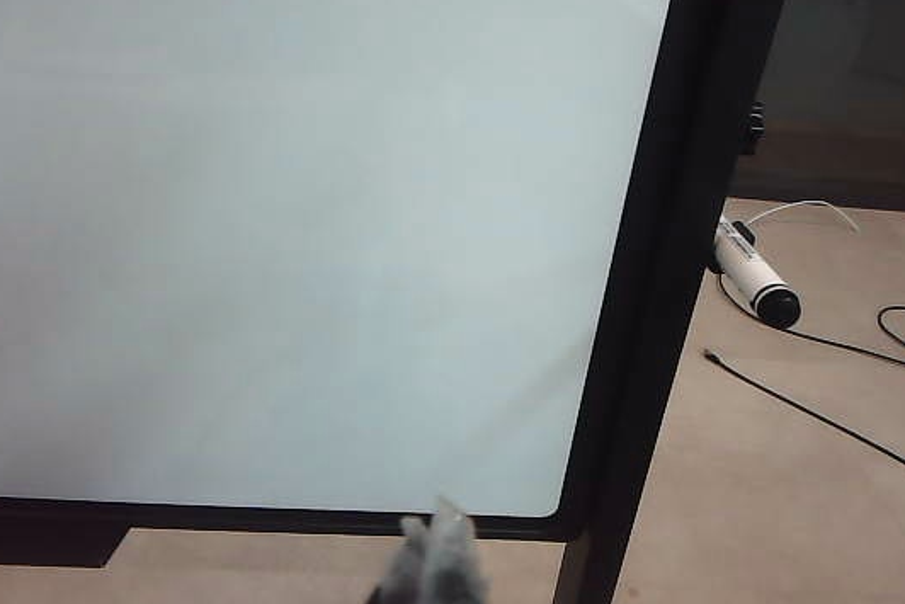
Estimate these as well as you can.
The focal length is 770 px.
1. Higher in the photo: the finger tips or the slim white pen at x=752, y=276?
the slim white pen at x=752, y=276
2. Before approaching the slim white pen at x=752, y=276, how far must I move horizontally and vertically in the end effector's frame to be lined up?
9.7 centimeters to the right / 7.6 centimeters down
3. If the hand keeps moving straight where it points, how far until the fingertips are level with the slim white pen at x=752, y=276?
17.8 centimeters
